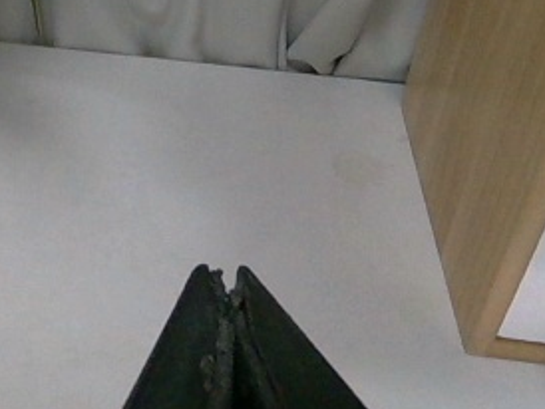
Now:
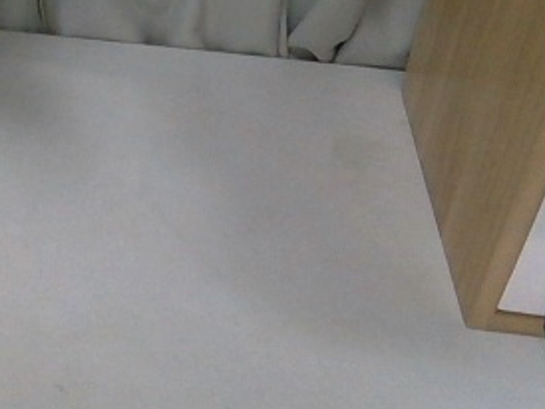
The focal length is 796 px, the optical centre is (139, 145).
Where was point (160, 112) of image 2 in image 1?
[157, 127]
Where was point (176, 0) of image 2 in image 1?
[174, 13]
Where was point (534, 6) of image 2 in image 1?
[535, 33]
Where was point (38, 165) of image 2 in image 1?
[35, 184]
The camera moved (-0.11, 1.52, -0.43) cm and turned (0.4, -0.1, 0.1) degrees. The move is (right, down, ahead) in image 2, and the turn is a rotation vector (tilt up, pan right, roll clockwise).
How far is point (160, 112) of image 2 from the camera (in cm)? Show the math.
Same point in image 1: (157, 127)
Lens distortion: small
With the camera's turn undone = (157, 127) rotated by (-0.4, 0.1, -0.1) degrees = (158, 133)
Disparity in y = 133 − 112 = 21 px
Pixels from centre = 133 − 145 = -12 px
Depth = (focal length × move down − pixels from centre × move ahead) ÷ disparity = (796 × 1.52 − (-12) × (-0.43)) ÷ 21 = (1209.92 − 5.16) ÷ 21 = 1204.76 ÷ 21 = 57.4 cm
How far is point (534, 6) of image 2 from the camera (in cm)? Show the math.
Same point in image 1: (535, 33)
Lens distortion: small
With the camera's turn undone = (535, 33) rotated by (-0.4, 0.1, -0.1) degrees = (536, 38)
Disparity in y = 38 − 6 = 32 px
Pixels from centre = 38 − 145 = -107 px
Depth = (focal length × move down − pixels from centre × move ahead) ÷ disparity = (796 × 1.52 − (-107) × (-0.43)) ÷ 32 = (1209.92 − 46.01) ÷ 32 = 1163.91 ÷ 32 = 36.4 cm
